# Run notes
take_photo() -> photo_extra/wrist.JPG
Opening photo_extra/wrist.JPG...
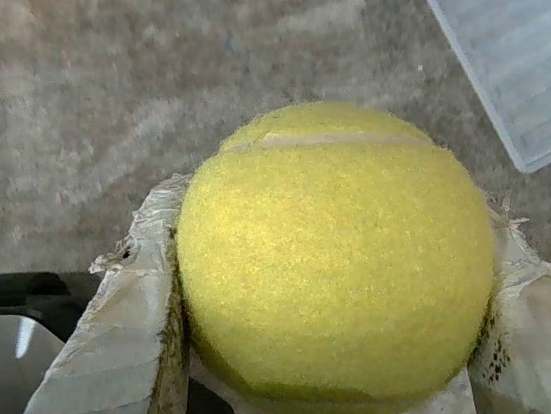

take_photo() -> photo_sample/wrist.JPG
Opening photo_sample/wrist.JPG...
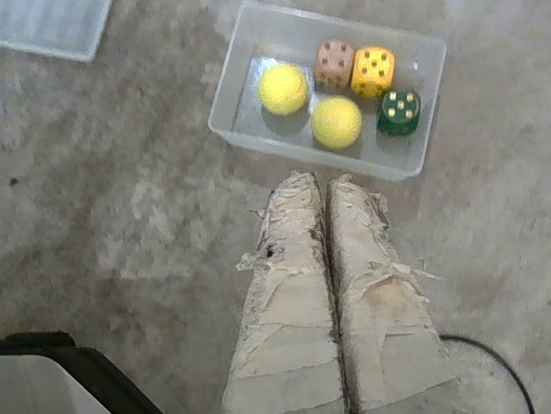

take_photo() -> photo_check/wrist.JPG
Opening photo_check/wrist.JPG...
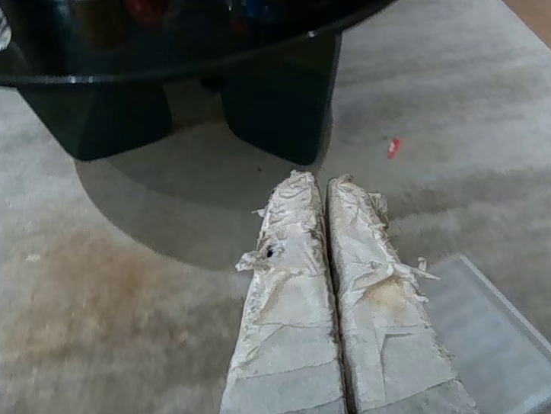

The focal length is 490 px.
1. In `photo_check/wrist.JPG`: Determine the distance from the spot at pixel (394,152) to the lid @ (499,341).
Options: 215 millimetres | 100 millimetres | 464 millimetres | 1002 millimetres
464 millimetres
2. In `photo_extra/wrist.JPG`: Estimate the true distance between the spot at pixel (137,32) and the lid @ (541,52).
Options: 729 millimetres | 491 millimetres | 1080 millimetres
491 millimetres
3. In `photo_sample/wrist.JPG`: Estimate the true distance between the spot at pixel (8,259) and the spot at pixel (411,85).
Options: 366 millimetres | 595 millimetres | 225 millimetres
595 millimetres
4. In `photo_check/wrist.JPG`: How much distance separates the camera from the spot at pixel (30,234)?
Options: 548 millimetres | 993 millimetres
993 millimetres
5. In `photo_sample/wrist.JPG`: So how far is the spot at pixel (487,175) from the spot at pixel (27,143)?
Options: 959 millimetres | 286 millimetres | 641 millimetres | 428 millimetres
641 millimetres
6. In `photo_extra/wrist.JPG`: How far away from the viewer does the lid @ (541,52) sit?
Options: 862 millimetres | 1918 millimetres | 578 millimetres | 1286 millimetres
578 millimetres
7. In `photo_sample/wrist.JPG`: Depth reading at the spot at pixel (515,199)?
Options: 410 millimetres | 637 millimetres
637 millimetres
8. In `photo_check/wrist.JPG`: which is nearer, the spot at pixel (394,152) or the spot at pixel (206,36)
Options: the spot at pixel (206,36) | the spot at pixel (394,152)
the spot at pixel (206,36)
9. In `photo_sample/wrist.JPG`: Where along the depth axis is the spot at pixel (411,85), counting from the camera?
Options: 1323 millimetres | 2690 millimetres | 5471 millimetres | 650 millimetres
650 millimetres
